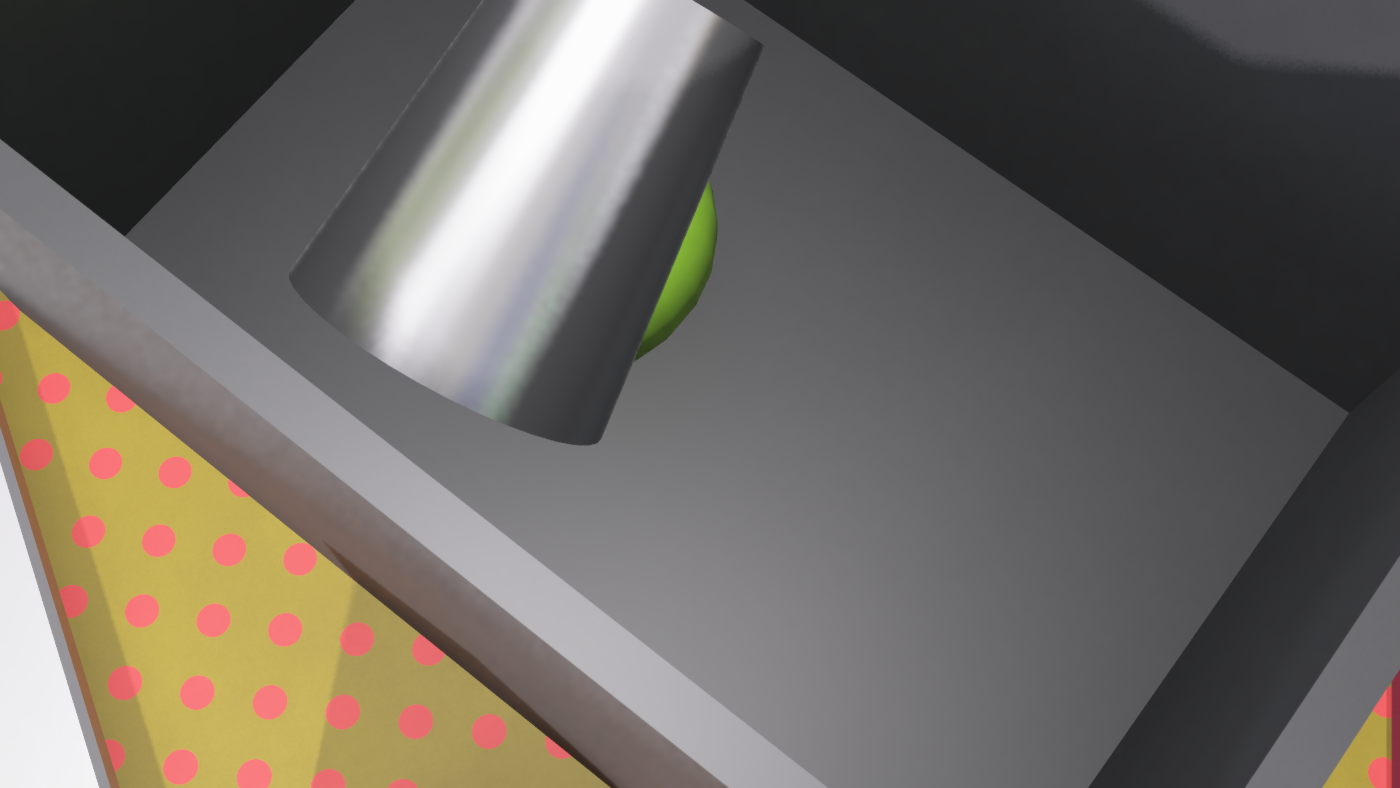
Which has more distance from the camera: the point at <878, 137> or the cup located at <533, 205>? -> The point at <878, 137> is further.
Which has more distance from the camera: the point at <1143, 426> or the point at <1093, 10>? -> The point at <1143, 426> is further.
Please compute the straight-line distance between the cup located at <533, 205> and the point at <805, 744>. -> That's roughly 6.5 inches.
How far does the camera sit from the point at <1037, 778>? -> Maybe 16.6 inches.
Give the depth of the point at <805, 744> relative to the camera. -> It's about 16.7 inches away.
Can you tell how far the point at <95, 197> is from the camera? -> It's about 17.4 inches away.
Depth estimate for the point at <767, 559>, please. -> Roughly 17.3 inches from the viewpoint.
